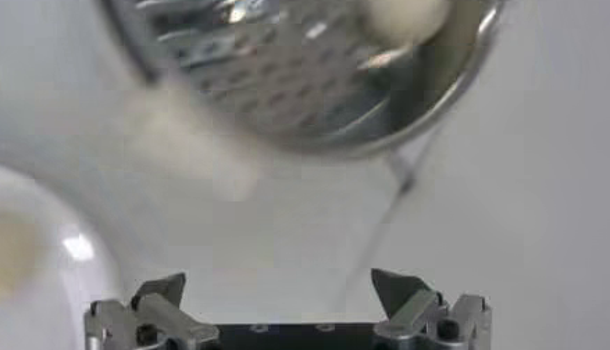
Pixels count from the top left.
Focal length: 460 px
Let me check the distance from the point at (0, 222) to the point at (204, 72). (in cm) 23.1
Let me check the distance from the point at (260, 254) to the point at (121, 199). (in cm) 17.1
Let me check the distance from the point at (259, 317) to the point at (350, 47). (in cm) 33.0
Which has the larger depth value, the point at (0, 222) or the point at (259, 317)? point at (259, 317)
